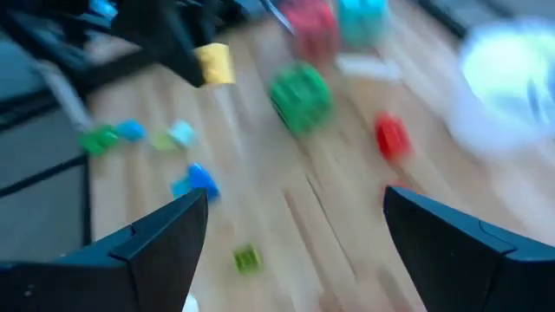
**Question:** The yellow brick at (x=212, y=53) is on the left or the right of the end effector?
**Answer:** Looks like left.

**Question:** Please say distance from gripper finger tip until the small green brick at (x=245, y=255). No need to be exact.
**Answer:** roughly 30cm

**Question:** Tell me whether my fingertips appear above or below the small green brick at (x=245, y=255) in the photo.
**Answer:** In the photo, the fingertips are above the small green brick at (x=245, y=255).

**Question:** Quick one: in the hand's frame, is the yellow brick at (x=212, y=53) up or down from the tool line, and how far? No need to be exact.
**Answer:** Target offset 5cm up.

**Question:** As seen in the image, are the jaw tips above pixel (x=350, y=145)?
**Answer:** No.

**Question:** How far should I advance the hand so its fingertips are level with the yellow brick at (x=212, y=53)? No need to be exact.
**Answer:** Close to 14cm.

